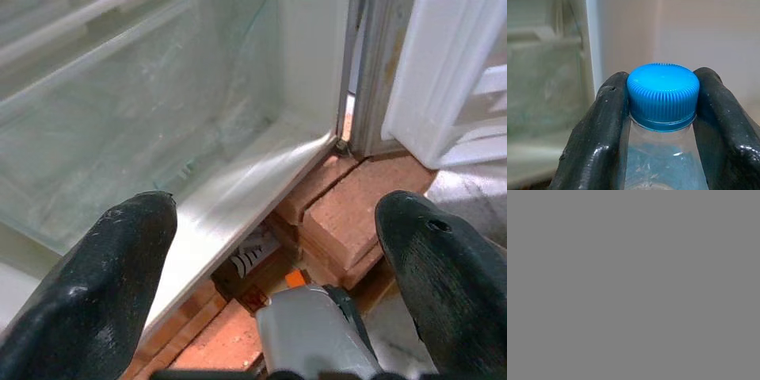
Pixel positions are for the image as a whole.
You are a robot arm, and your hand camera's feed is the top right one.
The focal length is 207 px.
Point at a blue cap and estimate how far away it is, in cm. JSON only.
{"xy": [663, 86], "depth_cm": 7.9}
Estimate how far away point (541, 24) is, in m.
0.352
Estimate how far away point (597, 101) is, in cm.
7.2
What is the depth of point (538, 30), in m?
0.346
